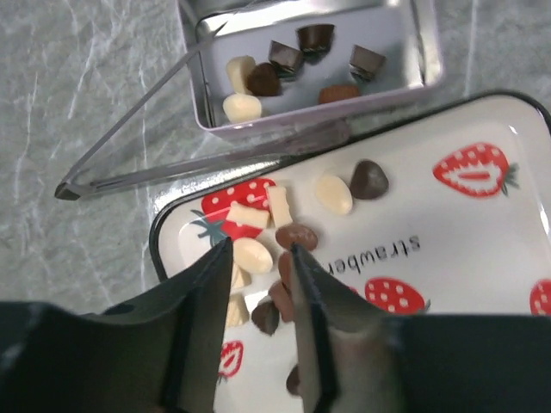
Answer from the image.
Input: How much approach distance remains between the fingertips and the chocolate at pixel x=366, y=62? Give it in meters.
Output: 0.181 meters.
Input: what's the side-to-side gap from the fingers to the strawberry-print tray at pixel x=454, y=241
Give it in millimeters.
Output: 160 millimeters to the right.
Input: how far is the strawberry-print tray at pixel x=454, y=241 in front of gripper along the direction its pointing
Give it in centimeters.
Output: 8.3 centimeters.
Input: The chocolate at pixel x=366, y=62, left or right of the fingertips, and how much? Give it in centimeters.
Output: 7.7 centimeters to the right.
